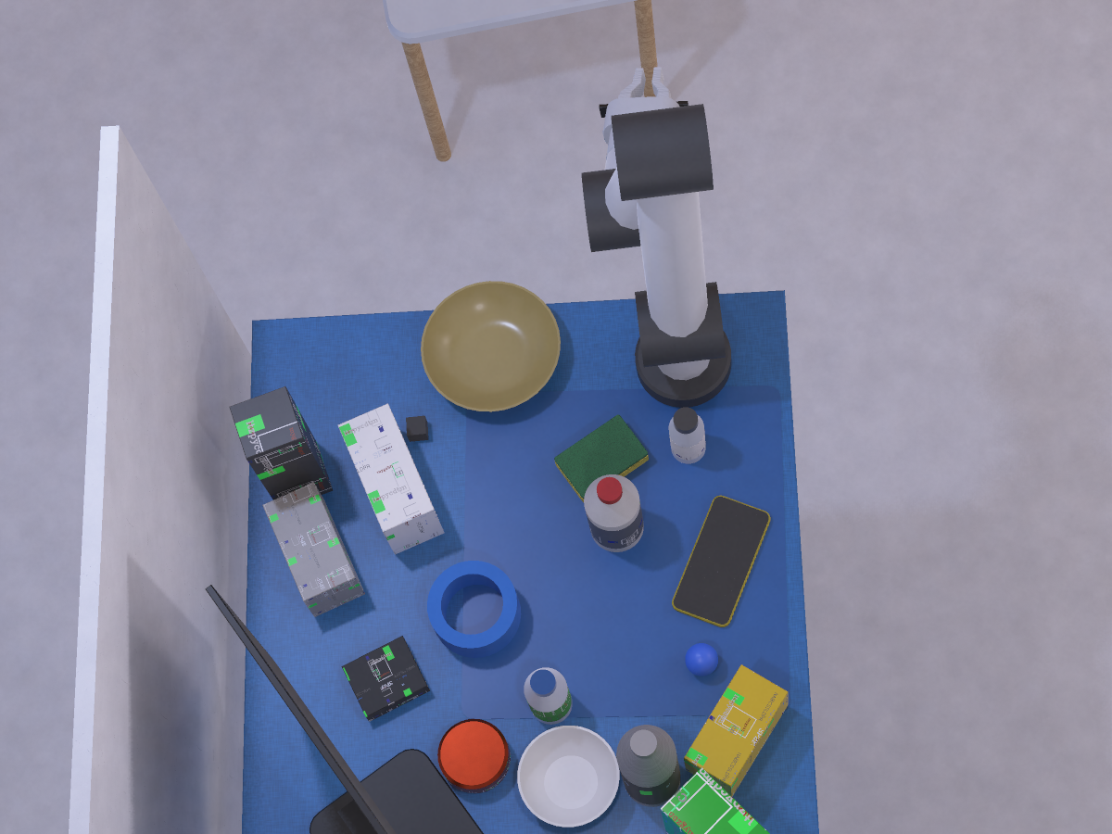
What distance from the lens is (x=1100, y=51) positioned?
4113mm

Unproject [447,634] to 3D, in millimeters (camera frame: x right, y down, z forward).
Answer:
(-131, 262, 2825)

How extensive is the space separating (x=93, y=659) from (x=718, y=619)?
0.831 meters

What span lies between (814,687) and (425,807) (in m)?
1.133

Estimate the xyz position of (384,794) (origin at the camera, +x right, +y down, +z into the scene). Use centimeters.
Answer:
(-20.6, 45.2, 280.6)

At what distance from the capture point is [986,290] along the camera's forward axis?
156.67 inches

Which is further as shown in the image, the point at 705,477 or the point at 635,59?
the point at 635,59

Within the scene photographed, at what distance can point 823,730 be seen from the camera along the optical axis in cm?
374.9

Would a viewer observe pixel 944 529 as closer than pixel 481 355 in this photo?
No

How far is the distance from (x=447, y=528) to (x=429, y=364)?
211 millimetres

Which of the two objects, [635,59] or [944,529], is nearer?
[944,529]

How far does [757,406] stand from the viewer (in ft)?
9.648

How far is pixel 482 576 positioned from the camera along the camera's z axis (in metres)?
2.854

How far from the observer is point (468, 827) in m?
2.783

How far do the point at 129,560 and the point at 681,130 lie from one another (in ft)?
2.436

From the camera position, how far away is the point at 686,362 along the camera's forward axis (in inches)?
112.91

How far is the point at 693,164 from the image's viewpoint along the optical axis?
8.133 ft
